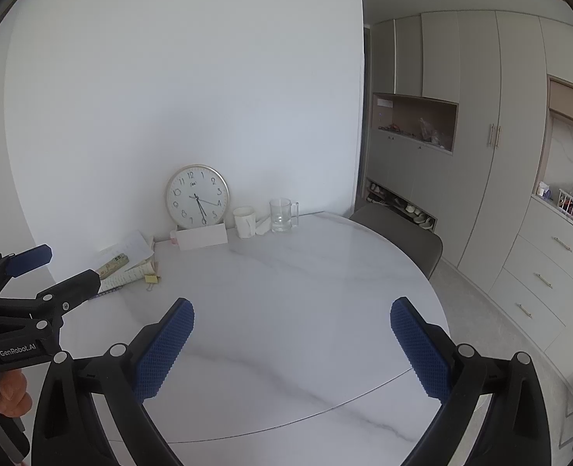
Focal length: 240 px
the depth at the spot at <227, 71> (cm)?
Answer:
68.5
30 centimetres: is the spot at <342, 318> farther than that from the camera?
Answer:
Yep.
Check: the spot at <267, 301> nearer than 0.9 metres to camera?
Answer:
Yep.
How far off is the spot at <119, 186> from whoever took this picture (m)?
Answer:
0.743
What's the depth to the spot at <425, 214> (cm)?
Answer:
209.3
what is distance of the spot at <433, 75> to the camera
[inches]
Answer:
57.5
